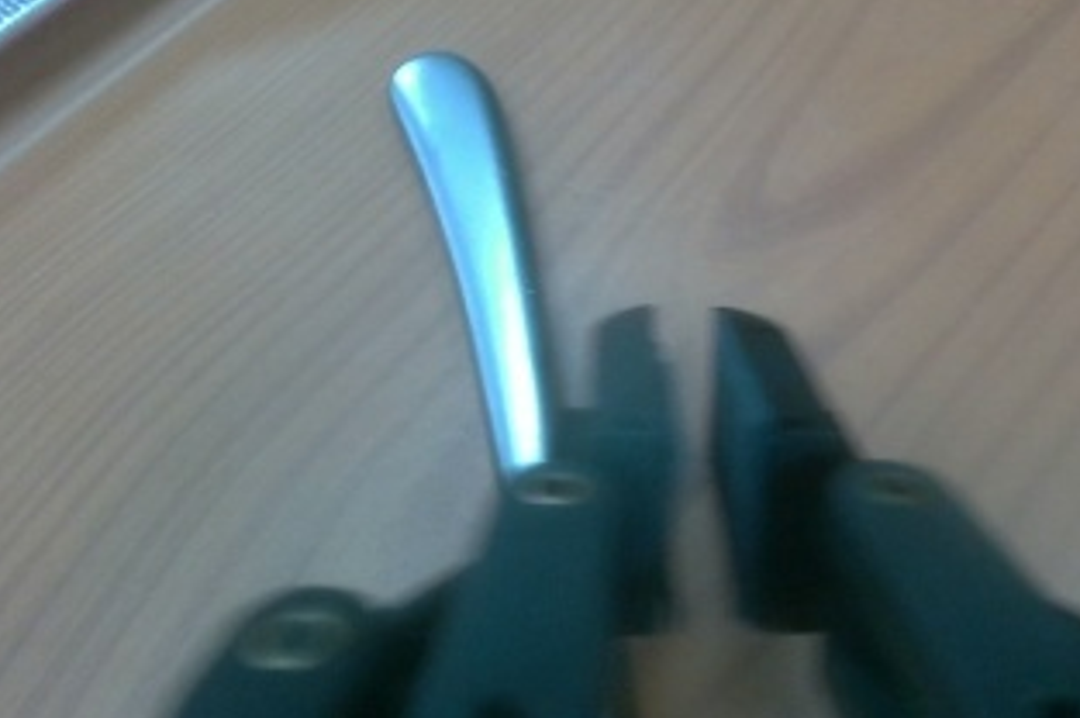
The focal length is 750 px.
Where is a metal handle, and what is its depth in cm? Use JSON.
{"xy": [446, 105], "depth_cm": 13.1}
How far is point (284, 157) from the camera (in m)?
0.134
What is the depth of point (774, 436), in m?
0.077
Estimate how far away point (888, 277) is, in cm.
12.8
